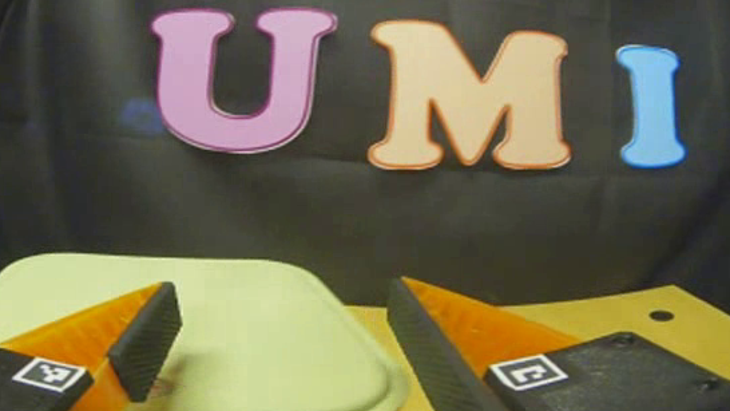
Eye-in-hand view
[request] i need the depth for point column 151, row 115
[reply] roughly 0.632 meters
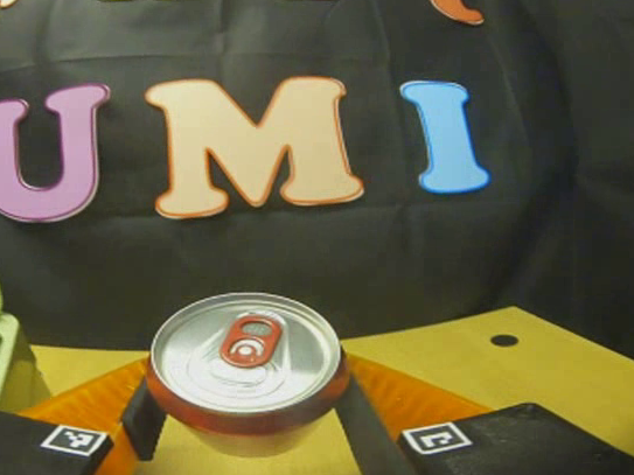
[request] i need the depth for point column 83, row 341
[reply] roughly 0.605 meters
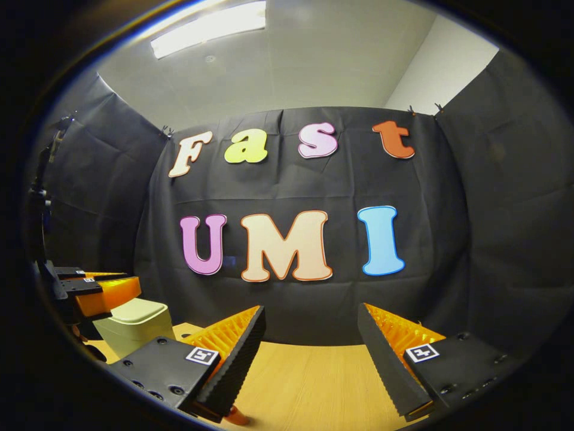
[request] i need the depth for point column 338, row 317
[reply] roughly 0.580 meters
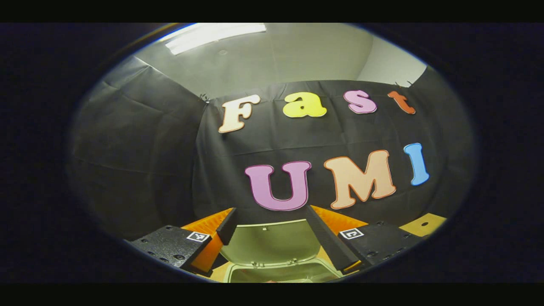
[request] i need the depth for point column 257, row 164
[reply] roughly 0.639 meters
